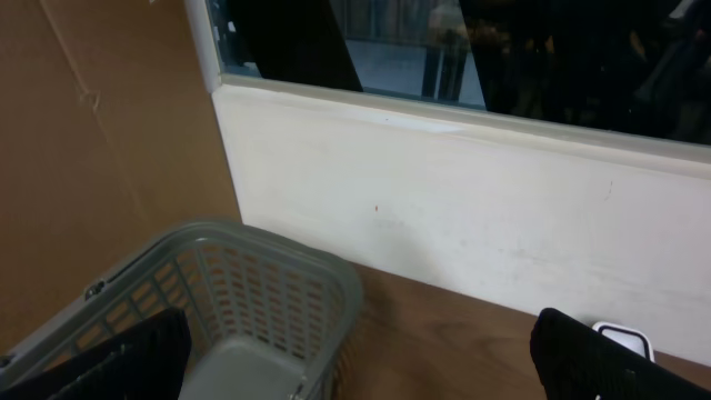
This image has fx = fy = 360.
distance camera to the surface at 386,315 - 72.4 cm
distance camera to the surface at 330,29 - 58.7 cm
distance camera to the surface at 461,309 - 73.4 cm
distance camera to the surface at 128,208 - 58.9 cm
